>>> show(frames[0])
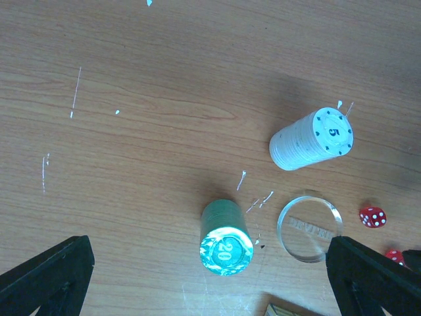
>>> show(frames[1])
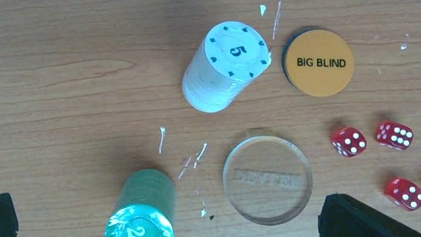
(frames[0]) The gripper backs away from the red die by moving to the left.
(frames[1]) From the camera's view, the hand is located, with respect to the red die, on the left.
